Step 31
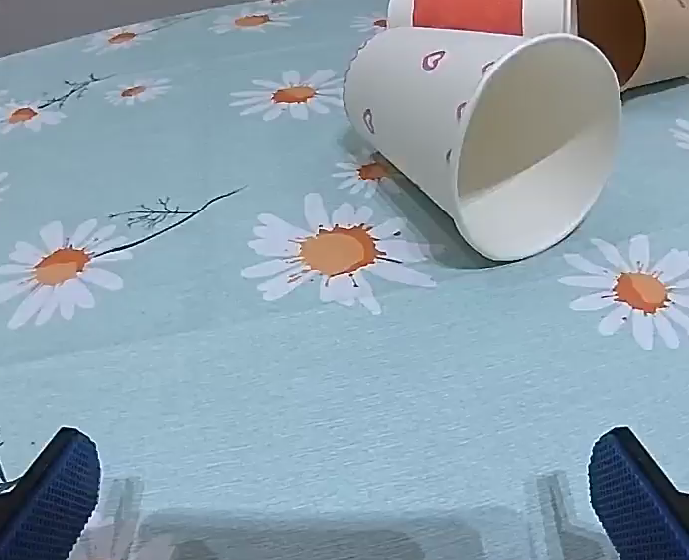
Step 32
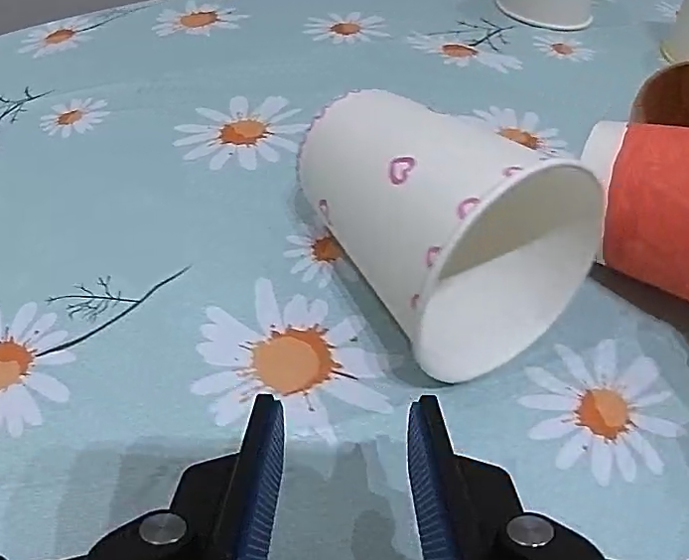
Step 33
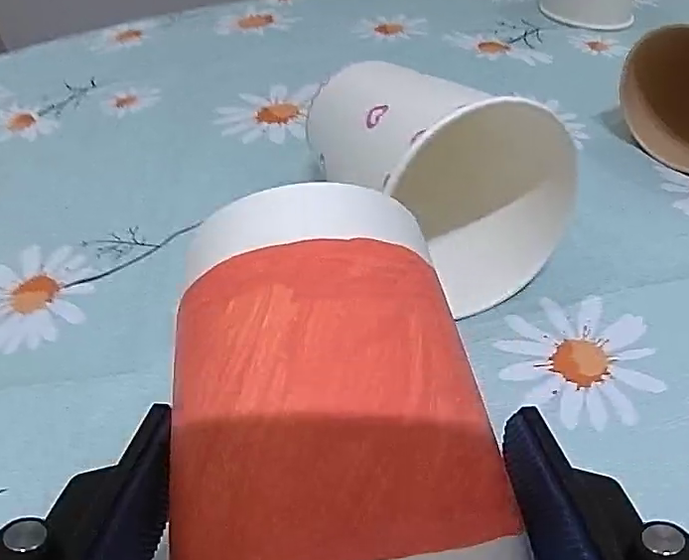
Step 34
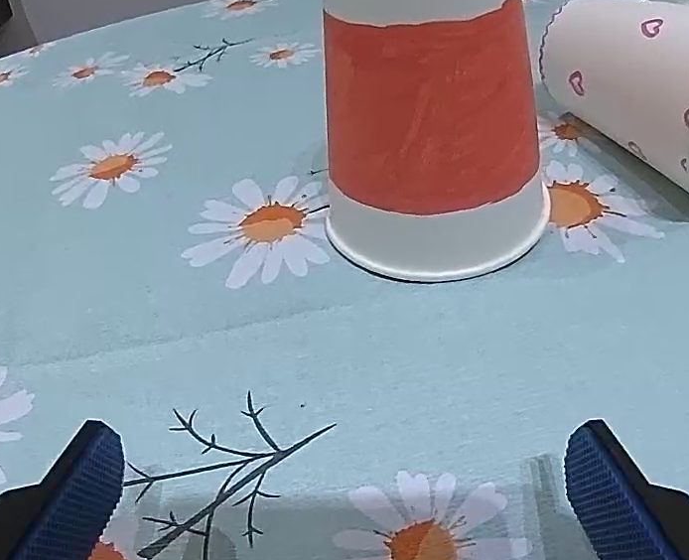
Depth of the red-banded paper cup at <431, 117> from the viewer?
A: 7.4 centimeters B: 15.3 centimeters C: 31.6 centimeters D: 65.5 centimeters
B
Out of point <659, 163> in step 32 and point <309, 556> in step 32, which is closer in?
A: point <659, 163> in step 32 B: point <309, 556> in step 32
B
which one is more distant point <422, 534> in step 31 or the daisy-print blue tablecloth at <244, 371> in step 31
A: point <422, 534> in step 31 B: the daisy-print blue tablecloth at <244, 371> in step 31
B
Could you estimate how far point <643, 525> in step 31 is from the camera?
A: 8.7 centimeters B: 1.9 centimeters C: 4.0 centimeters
A
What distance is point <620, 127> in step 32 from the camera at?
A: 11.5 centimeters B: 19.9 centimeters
B
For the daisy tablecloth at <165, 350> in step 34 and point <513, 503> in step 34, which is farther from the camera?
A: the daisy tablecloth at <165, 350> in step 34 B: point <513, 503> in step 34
A
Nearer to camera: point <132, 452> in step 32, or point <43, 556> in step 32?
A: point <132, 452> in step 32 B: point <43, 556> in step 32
B
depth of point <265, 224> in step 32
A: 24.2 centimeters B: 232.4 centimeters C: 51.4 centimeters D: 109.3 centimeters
A
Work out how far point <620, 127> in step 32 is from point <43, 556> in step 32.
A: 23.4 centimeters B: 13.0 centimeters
A
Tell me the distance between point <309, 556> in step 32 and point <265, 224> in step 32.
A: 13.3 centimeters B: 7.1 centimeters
A
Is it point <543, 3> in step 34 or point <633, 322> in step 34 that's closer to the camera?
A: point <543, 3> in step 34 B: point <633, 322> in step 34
B
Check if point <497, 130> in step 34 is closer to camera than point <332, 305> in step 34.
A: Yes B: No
A
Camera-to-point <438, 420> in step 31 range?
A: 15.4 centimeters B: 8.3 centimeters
A
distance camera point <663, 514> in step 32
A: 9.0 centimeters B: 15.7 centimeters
B
